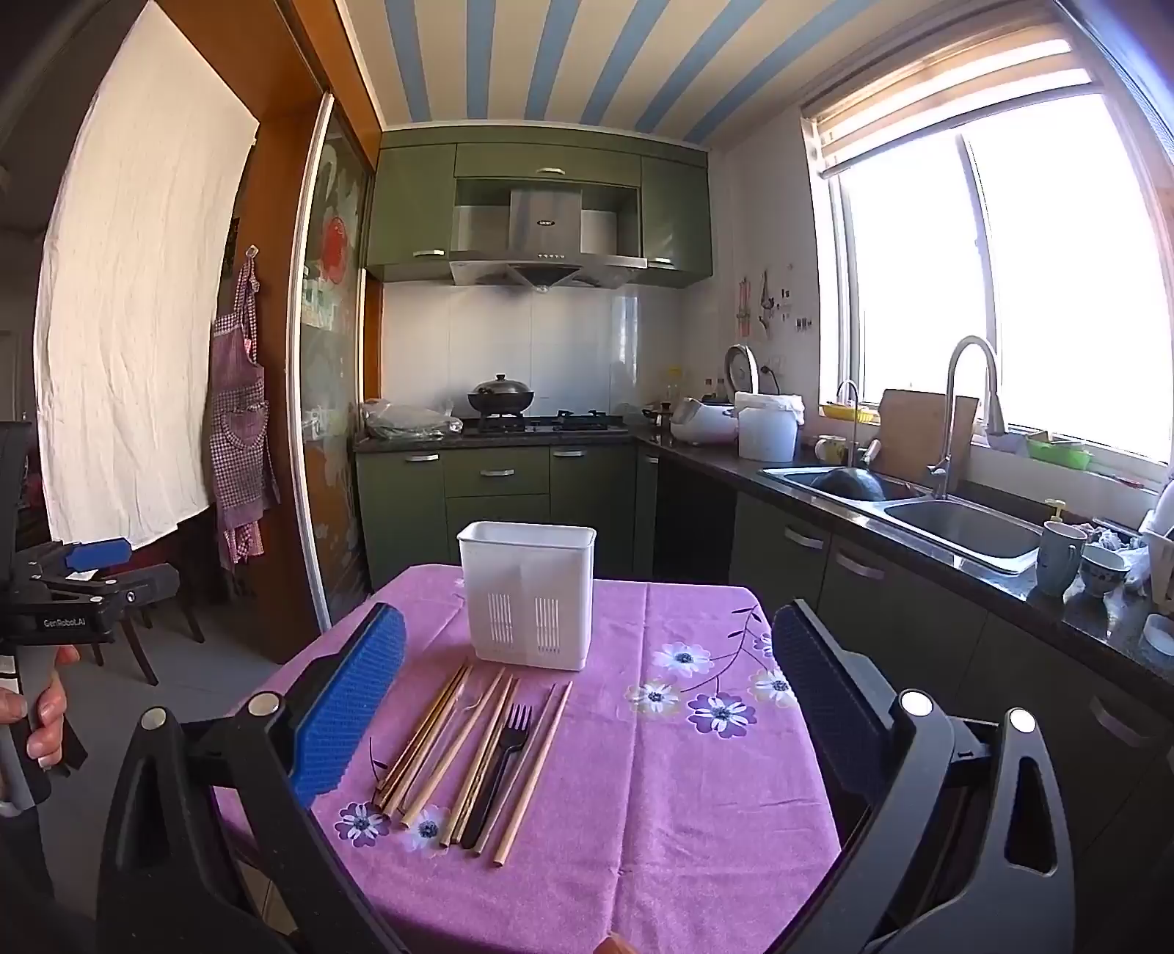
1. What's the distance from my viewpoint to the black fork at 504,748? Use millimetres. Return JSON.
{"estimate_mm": 357}
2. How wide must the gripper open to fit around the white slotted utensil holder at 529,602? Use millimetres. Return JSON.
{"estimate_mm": 140}
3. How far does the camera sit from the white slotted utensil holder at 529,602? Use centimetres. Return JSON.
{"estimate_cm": 46.8}
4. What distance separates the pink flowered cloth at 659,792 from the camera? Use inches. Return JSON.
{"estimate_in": 12.2}
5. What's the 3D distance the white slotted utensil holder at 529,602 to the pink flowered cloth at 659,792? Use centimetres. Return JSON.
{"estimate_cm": 23.8}
